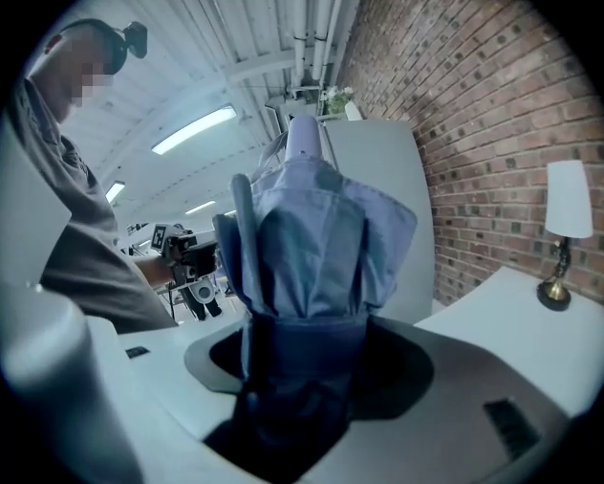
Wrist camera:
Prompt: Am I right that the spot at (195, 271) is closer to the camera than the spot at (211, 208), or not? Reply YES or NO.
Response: YES

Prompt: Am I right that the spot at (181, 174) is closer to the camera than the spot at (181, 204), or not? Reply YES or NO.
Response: YES

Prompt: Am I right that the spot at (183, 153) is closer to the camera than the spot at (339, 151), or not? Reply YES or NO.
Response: NO

